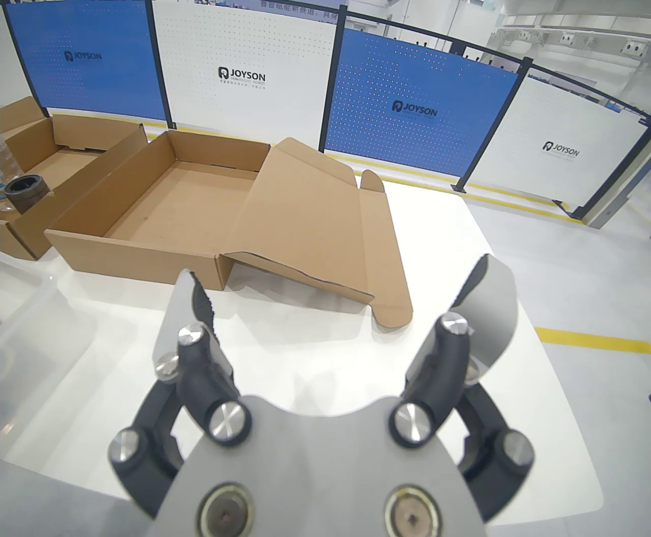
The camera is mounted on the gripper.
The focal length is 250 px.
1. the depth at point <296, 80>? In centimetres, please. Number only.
198.4
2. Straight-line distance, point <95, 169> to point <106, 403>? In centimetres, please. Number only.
36.6
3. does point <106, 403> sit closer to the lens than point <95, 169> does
yes
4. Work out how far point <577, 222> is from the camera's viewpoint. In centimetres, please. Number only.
227.0
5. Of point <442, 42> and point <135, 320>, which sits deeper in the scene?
point <442, 42>
